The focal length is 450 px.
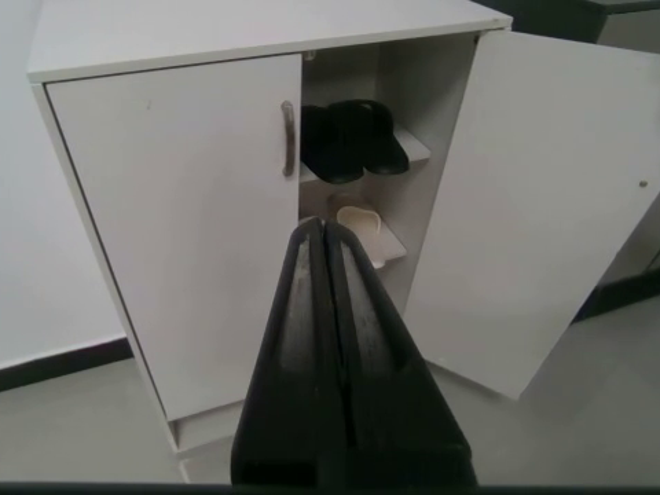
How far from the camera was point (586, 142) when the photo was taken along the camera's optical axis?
0.592 metres

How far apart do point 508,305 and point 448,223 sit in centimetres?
18.3

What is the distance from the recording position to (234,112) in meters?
0.478

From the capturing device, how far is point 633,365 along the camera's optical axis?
1240 millimetres

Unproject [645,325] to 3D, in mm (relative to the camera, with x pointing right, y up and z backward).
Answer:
(872, -216, -1332)

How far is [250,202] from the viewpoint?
0.565 meters

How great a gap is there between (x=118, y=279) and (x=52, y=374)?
0.653 metres

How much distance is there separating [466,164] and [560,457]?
750mm

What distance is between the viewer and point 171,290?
59.7 centimetres

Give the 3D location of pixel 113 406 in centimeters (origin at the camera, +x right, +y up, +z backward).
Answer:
(-49.3, -36.2, -97.8)

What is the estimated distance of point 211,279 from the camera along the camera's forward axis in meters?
0.619

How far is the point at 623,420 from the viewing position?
112.3 cm

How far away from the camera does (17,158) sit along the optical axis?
2.246 feet

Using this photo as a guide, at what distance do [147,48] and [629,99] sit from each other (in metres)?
0.528

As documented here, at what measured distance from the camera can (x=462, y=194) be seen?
2.311 ft

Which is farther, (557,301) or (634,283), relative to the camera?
(634,283)

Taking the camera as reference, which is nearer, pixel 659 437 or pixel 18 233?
pixel 18 233

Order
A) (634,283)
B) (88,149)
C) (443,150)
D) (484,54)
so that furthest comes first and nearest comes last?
(634,283)
(443,150)
(484,54)
(88,149)

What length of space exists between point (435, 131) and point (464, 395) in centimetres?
67.9

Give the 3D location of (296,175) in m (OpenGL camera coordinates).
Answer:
(-0.044, 0.091, -0.568)

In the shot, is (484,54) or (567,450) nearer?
(484,54)

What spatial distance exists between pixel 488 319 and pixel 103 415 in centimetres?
83.6

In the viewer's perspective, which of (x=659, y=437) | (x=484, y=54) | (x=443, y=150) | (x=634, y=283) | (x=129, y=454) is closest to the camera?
(x=484, y=54)
